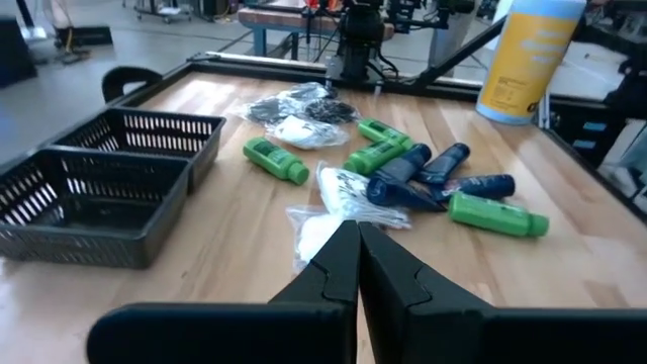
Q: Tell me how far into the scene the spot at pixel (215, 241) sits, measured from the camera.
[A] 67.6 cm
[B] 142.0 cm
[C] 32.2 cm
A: C
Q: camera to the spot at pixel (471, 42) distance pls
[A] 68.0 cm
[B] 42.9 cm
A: A
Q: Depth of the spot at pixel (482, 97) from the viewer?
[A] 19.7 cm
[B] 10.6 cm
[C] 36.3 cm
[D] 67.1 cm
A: D
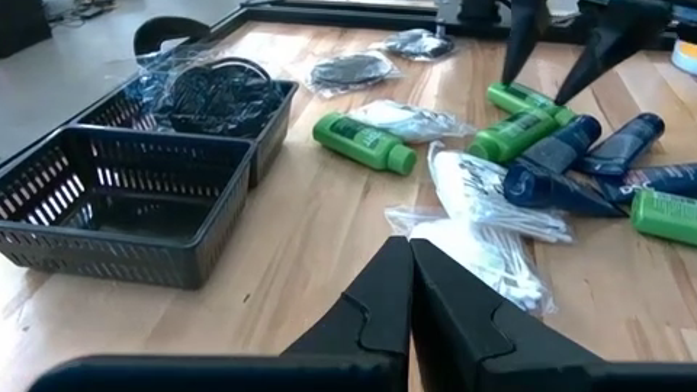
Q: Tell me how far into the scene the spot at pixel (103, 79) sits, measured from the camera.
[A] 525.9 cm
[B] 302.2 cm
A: B
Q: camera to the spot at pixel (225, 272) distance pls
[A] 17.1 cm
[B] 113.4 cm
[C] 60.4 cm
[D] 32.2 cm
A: D
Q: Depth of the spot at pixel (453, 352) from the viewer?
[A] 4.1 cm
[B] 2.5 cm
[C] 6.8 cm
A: C
